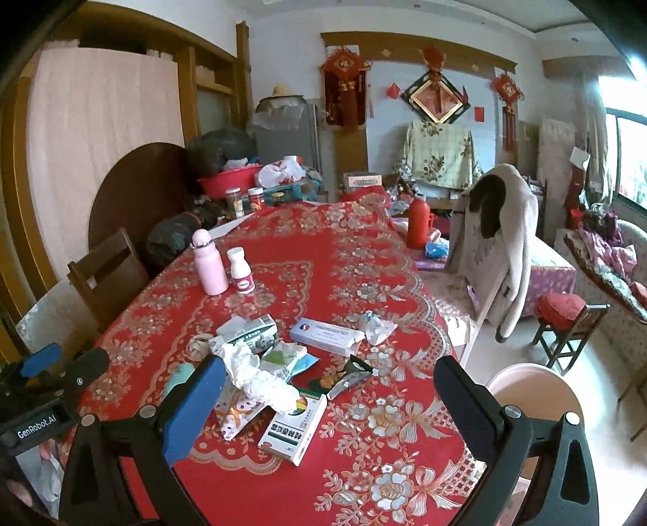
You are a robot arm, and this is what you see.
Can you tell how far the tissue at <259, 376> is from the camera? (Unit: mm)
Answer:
297 millimetres
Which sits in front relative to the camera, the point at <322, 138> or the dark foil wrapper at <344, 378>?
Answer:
The dark foil wrapper at <344, 378>
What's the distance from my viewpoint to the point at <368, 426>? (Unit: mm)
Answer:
291 millimetres
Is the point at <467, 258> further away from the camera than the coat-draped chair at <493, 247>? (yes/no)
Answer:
Yes
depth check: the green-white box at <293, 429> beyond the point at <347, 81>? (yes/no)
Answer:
No
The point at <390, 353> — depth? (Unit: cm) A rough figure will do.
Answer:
40 centimetres
